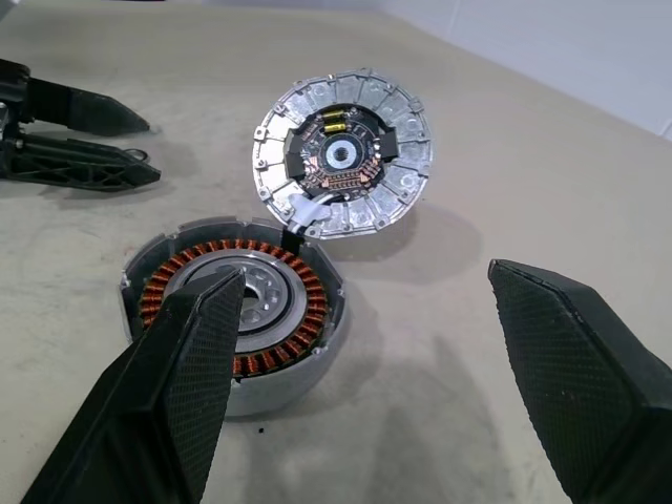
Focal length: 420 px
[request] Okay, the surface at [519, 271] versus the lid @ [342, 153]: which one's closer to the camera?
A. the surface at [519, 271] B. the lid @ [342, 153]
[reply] A
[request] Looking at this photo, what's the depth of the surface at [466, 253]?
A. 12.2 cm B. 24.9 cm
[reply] B
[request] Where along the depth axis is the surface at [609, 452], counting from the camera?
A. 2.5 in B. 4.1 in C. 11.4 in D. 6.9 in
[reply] A
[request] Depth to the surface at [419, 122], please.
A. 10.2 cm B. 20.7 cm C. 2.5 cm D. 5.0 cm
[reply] B
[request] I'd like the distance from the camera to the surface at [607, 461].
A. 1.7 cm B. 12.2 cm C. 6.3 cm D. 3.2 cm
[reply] C
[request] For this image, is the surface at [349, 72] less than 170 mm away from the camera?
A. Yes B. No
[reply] B
